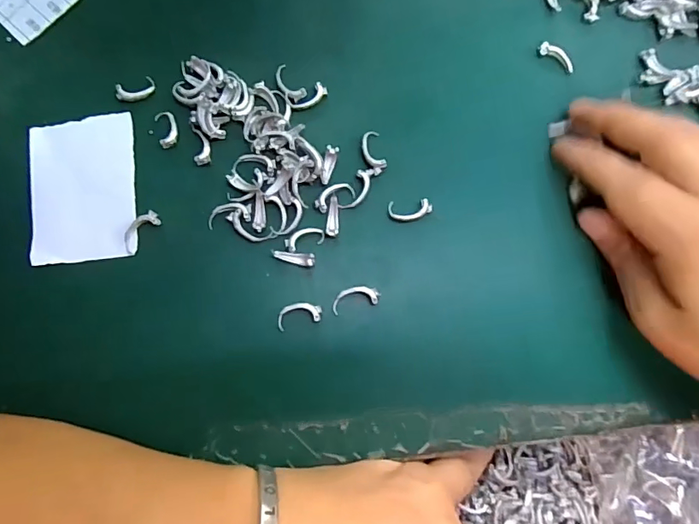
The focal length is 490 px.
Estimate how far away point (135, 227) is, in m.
0.243
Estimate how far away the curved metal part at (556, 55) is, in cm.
26.0
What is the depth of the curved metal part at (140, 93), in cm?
25.8
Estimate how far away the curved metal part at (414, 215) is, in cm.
24.5
